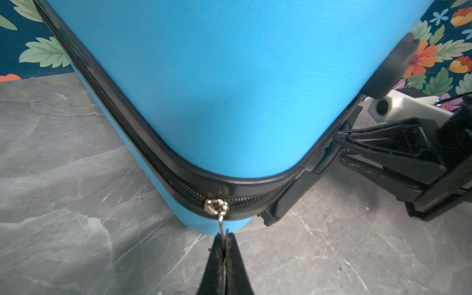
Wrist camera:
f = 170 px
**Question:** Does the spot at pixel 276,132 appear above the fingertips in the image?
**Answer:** Yes.

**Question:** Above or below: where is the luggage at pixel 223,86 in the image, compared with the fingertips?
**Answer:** The luggage at pixel 223,86 appears above the fingertips in the image.

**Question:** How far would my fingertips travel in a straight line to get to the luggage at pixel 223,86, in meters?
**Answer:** About 0.081 meters from the luggage at pixel 223,86.

